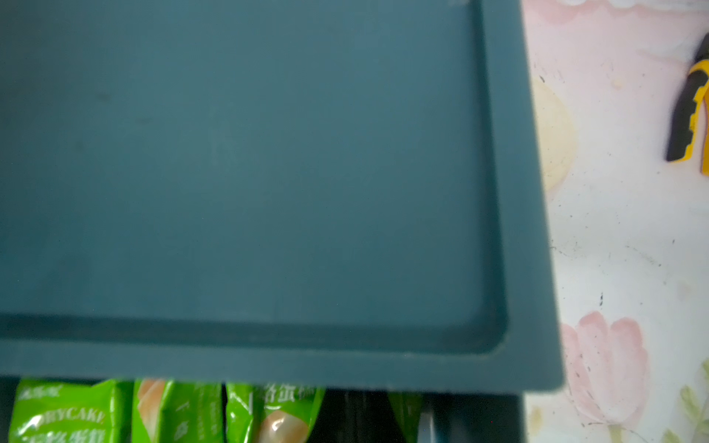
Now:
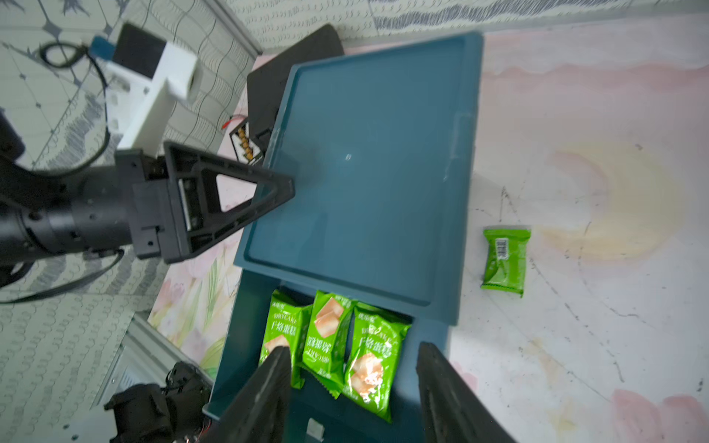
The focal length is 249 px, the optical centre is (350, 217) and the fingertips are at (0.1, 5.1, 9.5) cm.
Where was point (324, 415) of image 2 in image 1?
out of view
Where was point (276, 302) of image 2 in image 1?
[34, 388]
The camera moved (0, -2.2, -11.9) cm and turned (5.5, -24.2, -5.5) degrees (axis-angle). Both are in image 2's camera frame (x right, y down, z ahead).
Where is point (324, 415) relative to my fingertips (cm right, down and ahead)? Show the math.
Match in image 1: out of view, so can't triangulate
Estimated depth ≈ 22.1 cm
Right of the camera ≈ -2.3 cm
Down from the camera ≈ 16.5 cm
From the fingertips = (right, down, depth) - fingertips = (-2.3, 16.5, 22.1) - (0.1, 5.1, 9.5) = (-2.4, 11.4, 12.6) cm
Would the fingertips close on that exact spot? no
